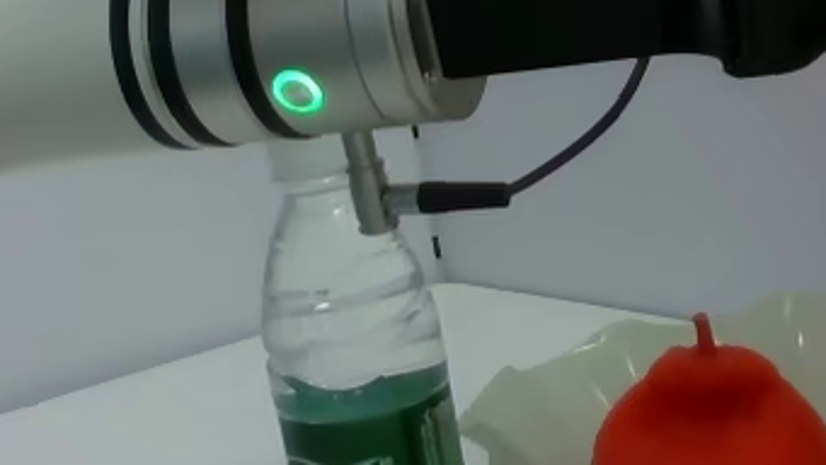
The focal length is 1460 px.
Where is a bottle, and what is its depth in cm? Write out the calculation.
Position in the image: (352, 323)
Endpoints: (277, 407), (447, 377)
Apparent span = sqrt((447 - 277)^2 + (407 - 377)^2) = 173 px
Physical span ≈ 5.7 cm
Depth = focal length * physical span / apparent span = 1460 * 5.7 / 173 = 48.1 cm
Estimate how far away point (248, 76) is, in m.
0.41
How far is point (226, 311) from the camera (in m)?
0.99
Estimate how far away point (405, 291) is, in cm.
47.9
